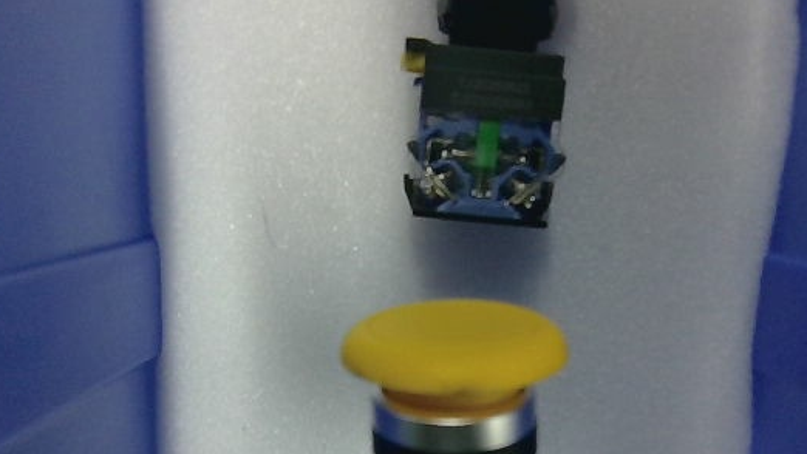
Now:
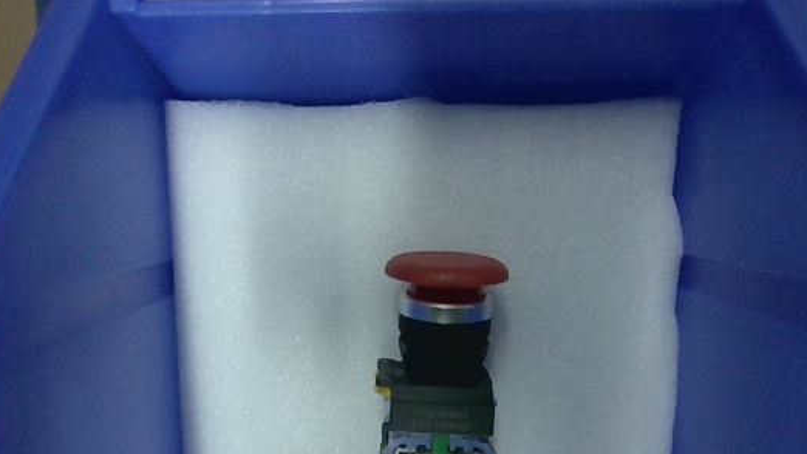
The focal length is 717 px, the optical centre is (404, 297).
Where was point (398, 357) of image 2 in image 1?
[429, 57]
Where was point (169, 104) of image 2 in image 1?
out of view
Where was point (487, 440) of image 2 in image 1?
[551, 129]
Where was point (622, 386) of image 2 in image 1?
[718, 108]
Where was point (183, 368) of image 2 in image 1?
[149, 61]
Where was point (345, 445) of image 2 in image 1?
[356, 176]
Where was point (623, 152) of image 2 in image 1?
out of view
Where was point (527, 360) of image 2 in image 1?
[598, 68]
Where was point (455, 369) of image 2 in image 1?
[512, 29]
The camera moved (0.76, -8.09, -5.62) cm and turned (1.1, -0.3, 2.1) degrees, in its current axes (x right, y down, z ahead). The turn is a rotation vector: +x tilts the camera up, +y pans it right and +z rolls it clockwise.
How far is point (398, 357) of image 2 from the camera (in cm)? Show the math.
Match in image 1: (429, 57)
Lens distortion: small
Without the rotation = (429, 57) rotated by (-1.1, 0.3, -2.1) degrees = (424, 71)
Parallax in y = 71 - 357 = -286 px
Pixels from centre = 71 - 297 = -226 px
Depth = (focal length * move down - pixels from centre * move ahead) / parallax = (717 * (-8.09) - (-226) * (-5.62)) / (-286) = (-5800.53 - 1270.12) / (-286) = -7070.65 / (-286) = 24.7 cm
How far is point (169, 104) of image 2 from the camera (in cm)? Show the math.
Match in image 1: out of view, so can't triangulate
Depth by eye ~ 23.4 cm
